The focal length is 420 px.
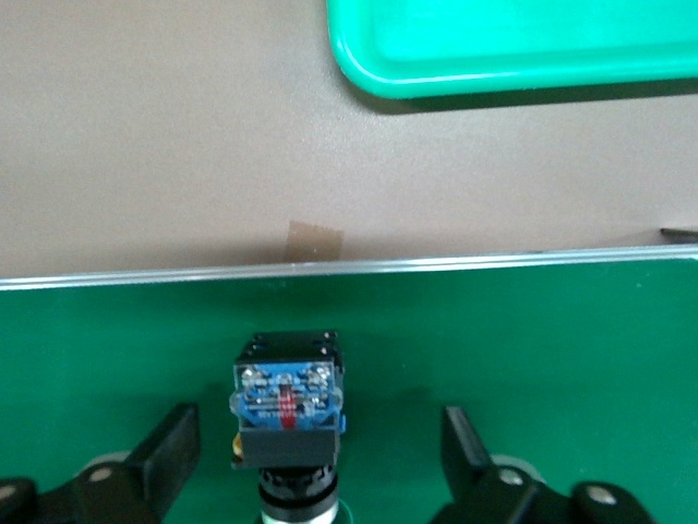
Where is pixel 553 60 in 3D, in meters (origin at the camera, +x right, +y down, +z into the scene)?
(0.094, -0.095, 0.196)

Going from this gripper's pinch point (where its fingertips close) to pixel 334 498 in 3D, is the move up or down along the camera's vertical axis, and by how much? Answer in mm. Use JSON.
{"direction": "down", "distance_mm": 19}

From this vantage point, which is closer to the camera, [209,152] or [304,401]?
[304,401]

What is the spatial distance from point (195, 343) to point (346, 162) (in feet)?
0.381

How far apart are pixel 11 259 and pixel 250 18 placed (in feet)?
0.598

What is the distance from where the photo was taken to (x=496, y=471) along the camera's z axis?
0.353ft

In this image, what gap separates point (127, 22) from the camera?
20.8 centimetres

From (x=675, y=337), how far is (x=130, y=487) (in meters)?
0.191

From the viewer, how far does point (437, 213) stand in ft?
0.735

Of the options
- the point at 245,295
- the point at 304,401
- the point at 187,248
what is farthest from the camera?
the point at 187,248

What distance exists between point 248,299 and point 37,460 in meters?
0.112

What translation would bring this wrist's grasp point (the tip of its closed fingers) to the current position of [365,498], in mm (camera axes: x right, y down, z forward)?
(17, 37, 9)

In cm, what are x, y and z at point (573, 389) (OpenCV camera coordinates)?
(8.7, 4.9, 16.5)

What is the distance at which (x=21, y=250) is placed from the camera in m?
0.228

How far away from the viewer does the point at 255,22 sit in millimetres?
207

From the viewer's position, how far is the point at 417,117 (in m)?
0.215

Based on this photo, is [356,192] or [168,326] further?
[356,192]

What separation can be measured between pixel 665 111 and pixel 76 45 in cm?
30.1

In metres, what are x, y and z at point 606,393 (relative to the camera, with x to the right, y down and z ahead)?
(0.101, 0.051, 0.166)

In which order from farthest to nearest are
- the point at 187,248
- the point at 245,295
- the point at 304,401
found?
1. the point at 187,248
2. the point at 245,295
3. the point at 304,401

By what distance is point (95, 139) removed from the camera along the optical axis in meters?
0.218

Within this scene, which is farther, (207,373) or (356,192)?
(356,192)

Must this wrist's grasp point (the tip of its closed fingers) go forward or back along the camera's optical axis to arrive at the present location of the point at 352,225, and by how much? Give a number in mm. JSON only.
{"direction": "forward", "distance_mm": 61}

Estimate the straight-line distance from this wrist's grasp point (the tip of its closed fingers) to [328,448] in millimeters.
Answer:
36

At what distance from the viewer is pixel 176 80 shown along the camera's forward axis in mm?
212

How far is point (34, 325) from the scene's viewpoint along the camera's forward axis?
16.1cm

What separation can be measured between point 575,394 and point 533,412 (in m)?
0.018
